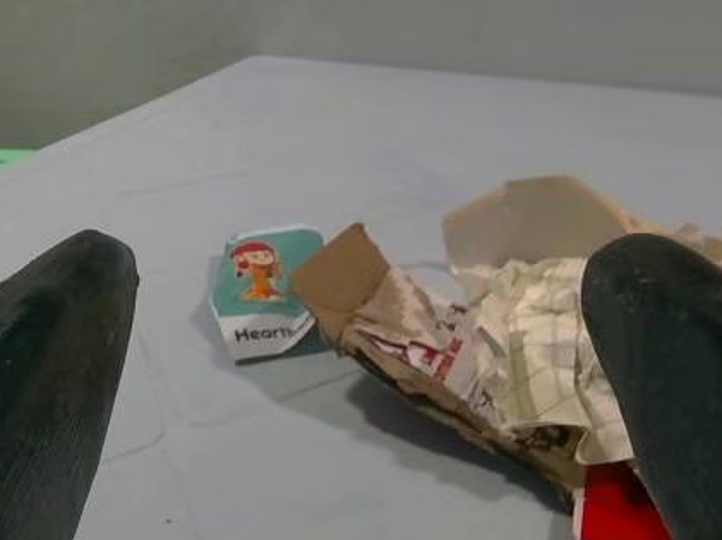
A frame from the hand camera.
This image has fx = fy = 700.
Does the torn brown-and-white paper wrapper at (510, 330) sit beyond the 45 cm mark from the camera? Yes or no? No
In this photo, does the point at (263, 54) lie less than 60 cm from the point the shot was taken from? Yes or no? No
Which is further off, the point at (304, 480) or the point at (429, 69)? The point at (429, 69)
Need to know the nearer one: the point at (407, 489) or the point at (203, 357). The point at (407, 489)
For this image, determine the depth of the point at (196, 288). 32.5 cm
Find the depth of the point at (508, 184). 32.8 cm
